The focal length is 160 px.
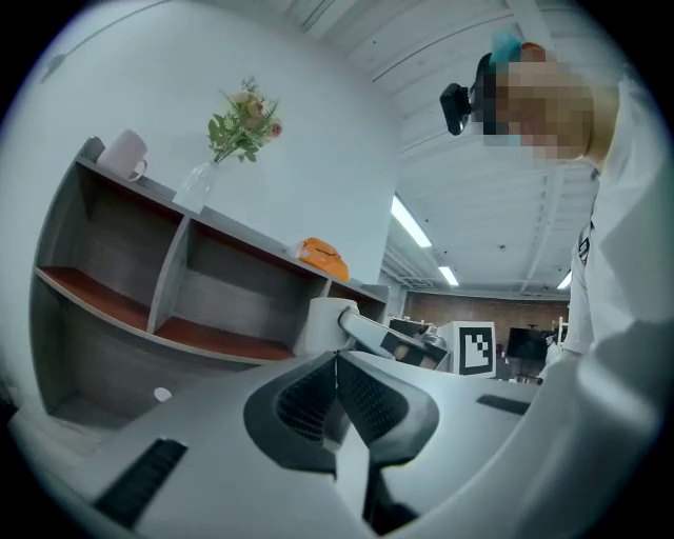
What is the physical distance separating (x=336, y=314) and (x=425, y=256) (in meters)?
3.777

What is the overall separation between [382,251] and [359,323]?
60.9cm

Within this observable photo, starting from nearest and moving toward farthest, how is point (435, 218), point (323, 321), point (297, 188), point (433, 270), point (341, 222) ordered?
point (323, 321), point (297, 188), point (341, 222), point (435, 218), point (433, 270)

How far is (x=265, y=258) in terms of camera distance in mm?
352

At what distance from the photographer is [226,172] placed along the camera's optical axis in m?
0.331

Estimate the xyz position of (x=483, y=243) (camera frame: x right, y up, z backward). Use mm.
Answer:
(2707, 492, -2301)

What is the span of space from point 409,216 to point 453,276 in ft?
8.644

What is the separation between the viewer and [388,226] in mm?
773

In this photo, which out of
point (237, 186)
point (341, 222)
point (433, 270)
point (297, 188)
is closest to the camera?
point (237, 186)

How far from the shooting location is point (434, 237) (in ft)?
9.009

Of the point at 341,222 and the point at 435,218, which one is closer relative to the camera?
the point at 341,222

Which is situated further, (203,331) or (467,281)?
(467,281)

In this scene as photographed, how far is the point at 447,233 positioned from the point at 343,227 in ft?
9.071

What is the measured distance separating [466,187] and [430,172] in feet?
1.703

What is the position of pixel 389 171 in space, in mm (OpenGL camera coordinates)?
(302, 580, -815)

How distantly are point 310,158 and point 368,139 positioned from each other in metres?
0.460

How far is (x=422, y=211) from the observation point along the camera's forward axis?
2229 mm

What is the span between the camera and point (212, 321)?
31.6 centimetres

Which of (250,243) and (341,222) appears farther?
(341,222)

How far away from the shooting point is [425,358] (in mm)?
144

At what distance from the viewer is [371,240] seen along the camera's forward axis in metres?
0.683

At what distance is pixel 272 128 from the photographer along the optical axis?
0.250 m

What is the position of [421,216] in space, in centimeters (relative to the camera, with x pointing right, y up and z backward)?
(138.0, 88.3, -234.6)
